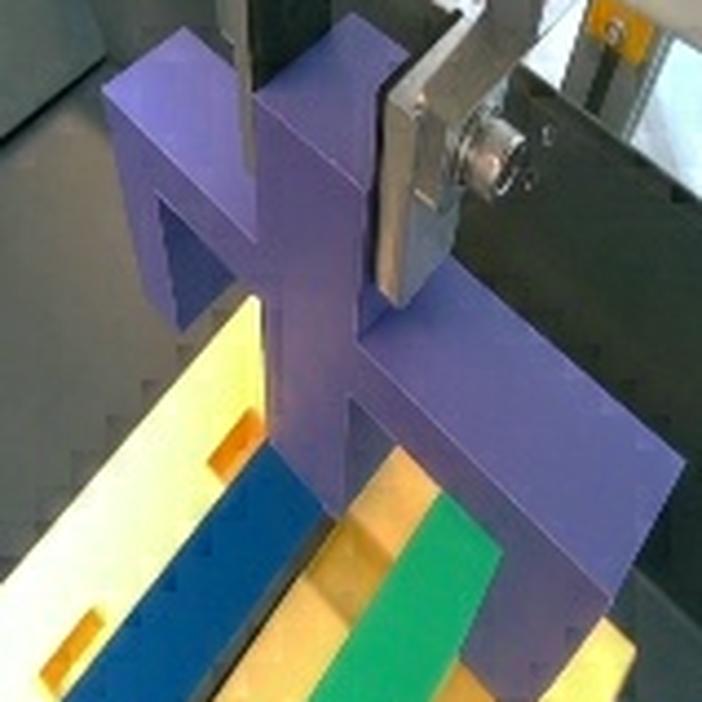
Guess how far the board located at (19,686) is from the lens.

Approx. 284 mm

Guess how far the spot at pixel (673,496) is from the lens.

Approx. 359 mm

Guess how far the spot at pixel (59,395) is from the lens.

Approx. 400 mm

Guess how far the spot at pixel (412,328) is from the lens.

Approx. 156 mm

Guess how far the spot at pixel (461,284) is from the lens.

Approx. 162 mm

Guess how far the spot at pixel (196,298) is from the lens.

Approx. 231 mm

